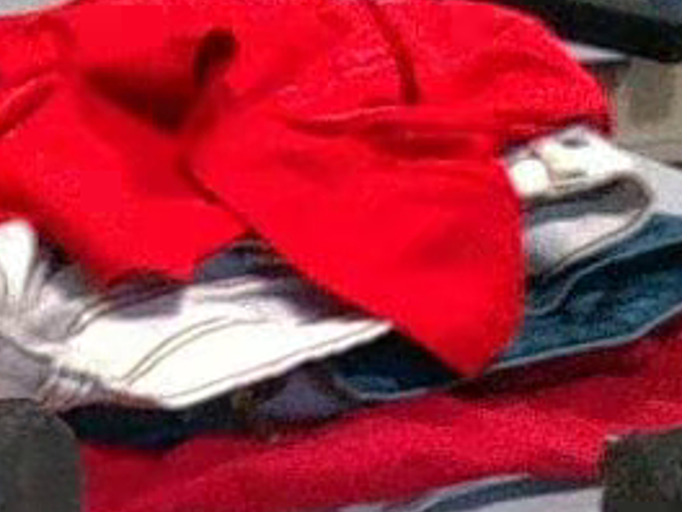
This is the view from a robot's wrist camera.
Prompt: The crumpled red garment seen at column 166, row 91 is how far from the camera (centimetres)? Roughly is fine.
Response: About 39 centimetres

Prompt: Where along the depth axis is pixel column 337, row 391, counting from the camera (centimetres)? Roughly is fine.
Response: About 34 centimetres

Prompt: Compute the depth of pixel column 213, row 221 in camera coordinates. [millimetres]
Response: About 348 millimetres

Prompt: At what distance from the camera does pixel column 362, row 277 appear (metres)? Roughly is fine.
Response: About 0.34 metres

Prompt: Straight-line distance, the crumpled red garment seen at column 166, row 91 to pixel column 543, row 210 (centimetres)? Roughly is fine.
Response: About 14 centimetres

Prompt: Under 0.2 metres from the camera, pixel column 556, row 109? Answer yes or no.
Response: No

